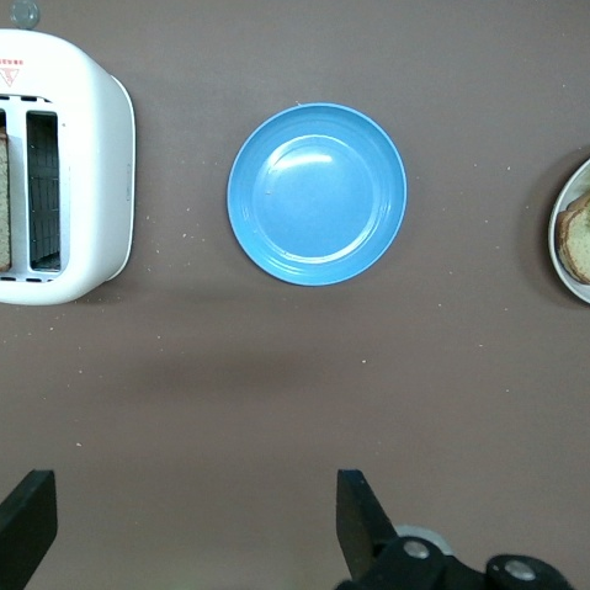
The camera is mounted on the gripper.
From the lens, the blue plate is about 53.9 cm away.
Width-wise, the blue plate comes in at 19.6 cm.
